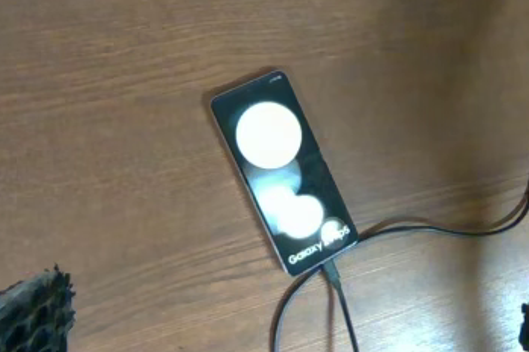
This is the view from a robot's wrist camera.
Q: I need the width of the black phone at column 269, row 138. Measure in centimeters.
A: 7.0 centimeters
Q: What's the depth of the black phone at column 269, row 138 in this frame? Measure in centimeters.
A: 41.6 centimeters
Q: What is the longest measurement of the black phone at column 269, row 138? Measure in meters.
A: 0.164 meters
